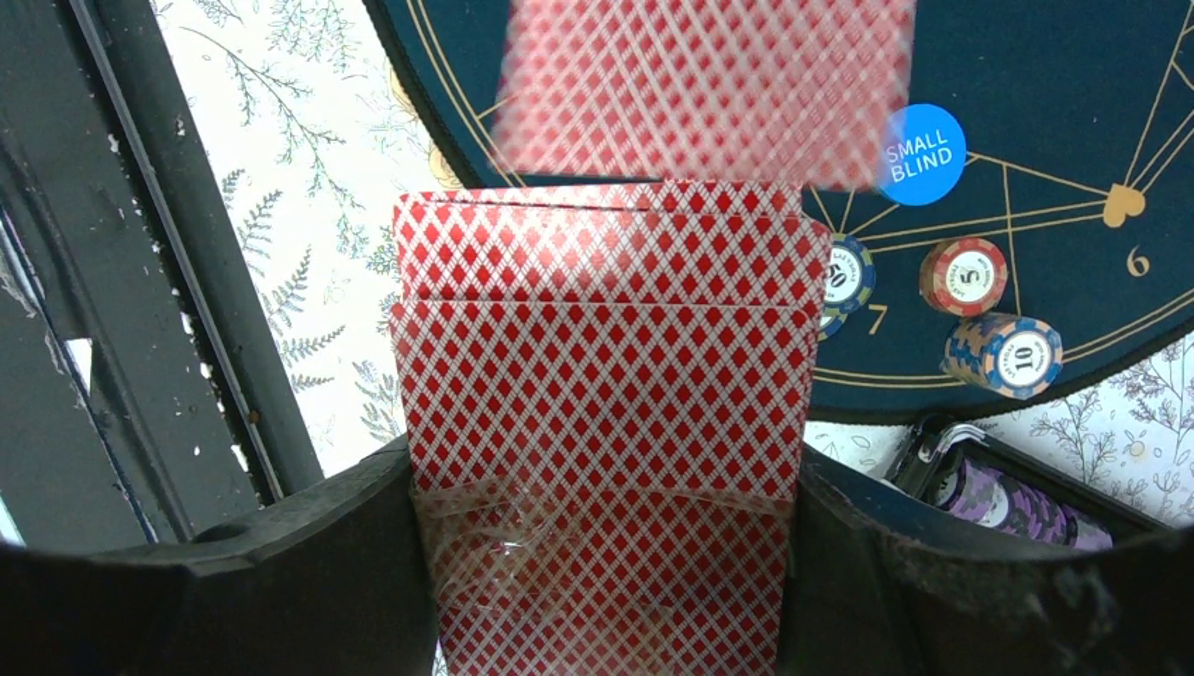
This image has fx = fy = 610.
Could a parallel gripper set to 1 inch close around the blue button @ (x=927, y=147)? no
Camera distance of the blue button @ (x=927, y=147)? 12.1 inches
